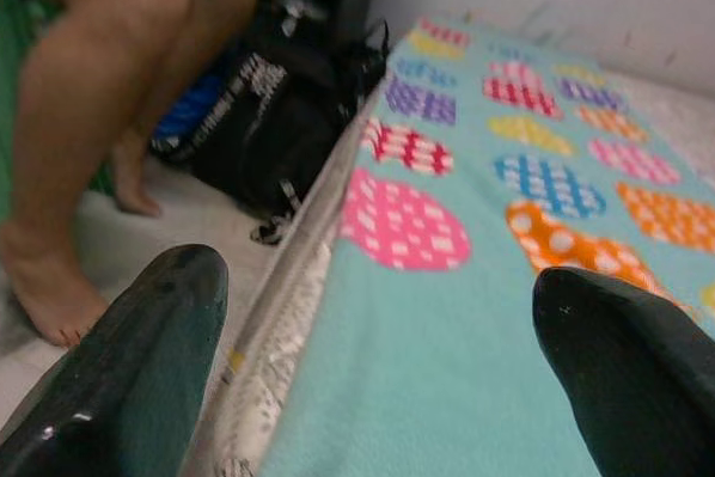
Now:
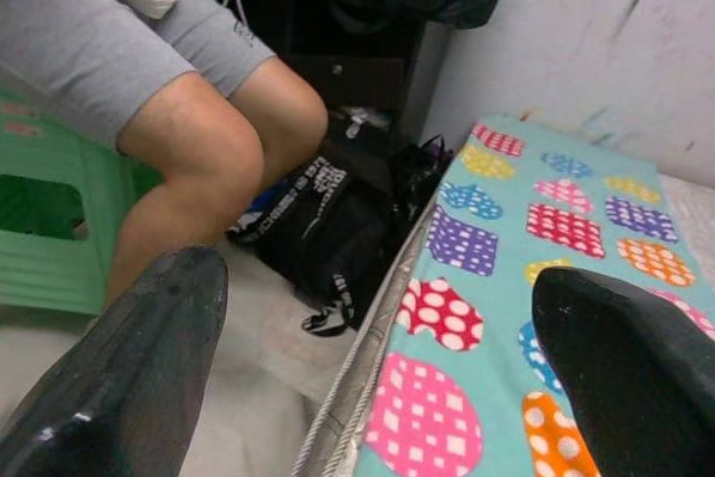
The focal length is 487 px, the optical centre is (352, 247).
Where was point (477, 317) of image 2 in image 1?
[445, 152]
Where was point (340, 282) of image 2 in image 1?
[287, 188]
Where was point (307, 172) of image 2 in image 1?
[243, 73]
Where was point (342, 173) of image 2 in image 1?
[281, 72]
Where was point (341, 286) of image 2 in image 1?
[289, 192]
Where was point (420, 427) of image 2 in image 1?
[399, 229]
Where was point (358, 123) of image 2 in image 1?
[294, 17]
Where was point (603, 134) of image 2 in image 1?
[544, 31]
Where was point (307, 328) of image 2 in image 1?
[256, 238]
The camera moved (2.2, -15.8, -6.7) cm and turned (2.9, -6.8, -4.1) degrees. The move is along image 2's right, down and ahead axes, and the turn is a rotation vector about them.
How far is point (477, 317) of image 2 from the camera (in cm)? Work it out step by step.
Match in image 1: (445, 152)
Lens distortion: small
Corrected for the turn = (445, 152) rotated by (-2.9, 6.8, 4.1) degrees = (511, 184)
Parallax in y = 184 - 317 = -133 px
Pixels from centre = 184 - 247 = -63 px
Depth = (focal length · move down - pixels from centre · move ahead) / parallax = (487 · (-15.8) - (-63) · (-6.7)) / (-133) = (-7694.6 - 422.1) / (-133) = -8116.7 / (-133) = 61.0 cm
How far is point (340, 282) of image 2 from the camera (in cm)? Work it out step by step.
Match in image 1: (287, 188)
Lens distortion: small
Corrected for the turn = (287, 188) rotated by (-2.9, 6.8, 4.1) degrees = (349, 211)
Parallax in y = 211 - 282 = -71 px
Pixels from centre = 211 - 247 = -36 px
Depth = (focal length · move down - pixels from centre · move ahead) / parallax = (487 · (-15.8) - (-36) · (-6.7)) / (-71) = (-7694.6 - 241.2) / (-71) = -7935.8 / (-71) = 111.8 cm
